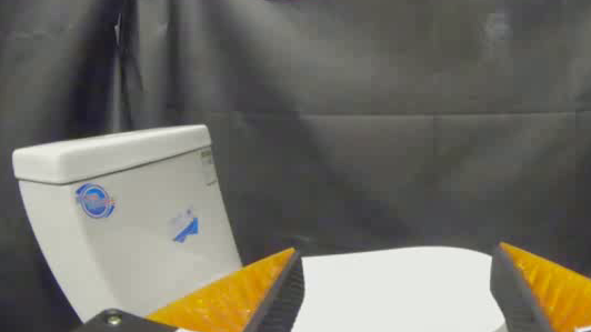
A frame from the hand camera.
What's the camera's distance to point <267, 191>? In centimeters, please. 93.6 centimeters.
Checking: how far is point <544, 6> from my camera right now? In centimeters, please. 63.0 centimeters.
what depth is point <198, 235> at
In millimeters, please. 599 millimeters.
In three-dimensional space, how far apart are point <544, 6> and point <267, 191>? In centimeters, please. 87.7 centimeters.
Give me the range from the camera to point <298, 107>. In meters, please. 0.855 meters.
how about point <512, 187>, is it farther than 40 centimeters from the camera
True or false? True.
